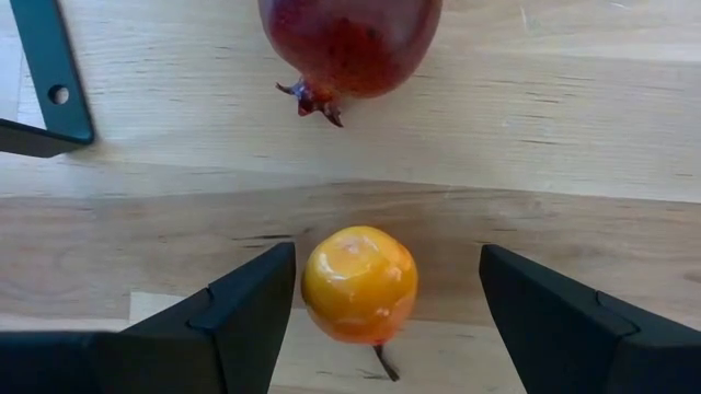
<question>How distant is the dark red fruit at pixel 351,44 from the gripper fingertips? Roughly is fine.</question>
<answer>Roughly 0.06 meters.</answer>
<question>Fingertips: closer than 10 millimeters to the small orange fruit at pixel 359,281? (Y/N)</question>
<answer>N.</answer>
